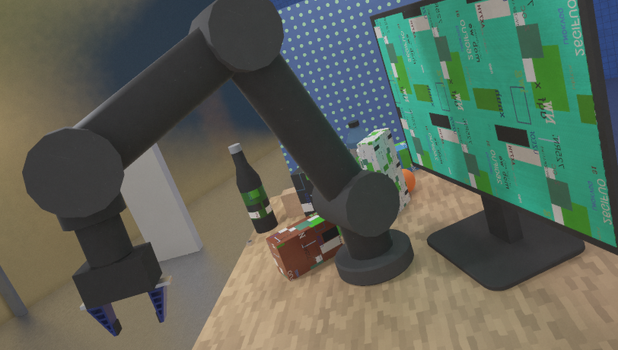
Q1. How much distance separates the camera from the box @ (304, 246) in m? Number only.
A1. 0.894

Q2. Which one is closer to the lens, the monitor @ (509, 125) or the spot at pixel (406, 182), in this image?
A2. monitor @ (509, 125)

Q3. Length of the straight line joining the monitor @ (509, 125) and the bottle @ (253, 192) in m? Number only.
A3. 0.677

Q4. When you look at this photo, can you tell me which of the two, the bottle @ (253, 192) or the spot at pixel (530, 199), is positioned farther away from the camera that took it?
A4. bottle @ (253, 192)

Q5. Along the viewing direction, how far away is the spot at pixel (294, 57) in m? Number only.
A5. 1.611

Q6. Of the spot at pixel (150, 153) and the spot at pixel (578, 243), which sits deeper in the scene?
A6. spot at pixel (150, 153)

